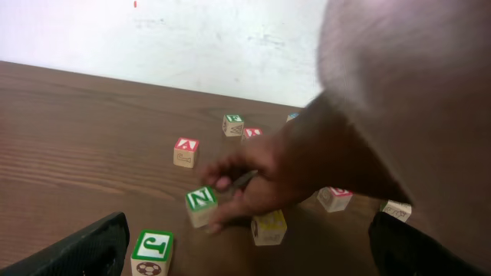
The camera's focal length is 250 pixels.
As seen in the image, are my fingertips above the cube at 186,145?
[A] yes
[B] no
[B]
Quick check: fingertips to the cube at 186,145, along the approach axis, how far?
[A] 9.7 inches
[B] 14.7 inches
[A]
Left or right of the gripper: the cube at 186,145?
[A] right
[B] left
[B]
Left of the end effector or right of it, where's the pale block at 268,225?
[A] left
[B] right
[B]
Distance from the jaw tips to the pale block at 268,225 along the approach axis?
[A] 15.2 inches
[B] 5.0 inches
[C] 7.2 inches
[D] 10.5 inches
[B]
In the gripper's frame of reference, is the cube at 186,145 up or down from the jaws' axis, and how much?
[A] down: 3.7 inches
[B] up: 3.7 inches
[A]
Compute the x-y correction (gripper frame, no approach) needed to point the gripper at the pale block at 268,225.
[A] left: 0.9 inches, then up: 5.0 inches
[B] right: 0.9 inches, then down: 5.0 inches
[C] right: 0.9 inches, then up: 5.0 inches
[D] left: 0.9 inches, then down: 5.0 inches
[B]
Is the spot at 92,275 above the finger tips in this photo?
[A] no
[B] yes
[A]
